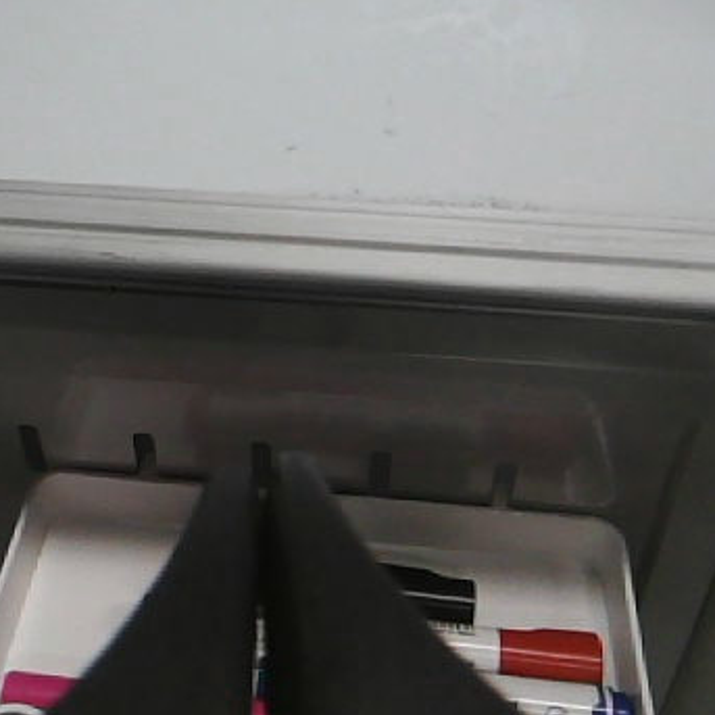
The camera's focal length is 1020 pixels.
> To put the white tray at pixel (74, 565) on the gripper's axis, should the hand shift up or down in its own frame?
down
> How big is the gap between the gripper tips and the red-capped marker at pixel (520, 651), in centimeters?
23.3
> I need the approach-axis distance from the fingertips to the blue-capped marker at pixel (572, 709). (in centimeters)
13.9
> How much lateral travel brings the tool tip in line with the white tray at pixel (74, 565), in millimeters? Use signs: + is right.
-63
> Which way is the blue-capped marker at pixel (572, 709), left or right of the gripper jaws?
right
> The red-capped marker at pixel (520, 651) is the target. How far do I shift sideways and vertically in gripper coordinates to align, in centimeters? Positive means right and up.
8.0, -15.4
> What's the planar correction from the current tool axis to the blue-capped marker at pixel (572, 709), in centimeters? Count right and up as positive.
9.2, -16.1
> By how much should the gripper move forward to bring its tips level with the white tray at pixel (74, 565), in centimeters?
19.2
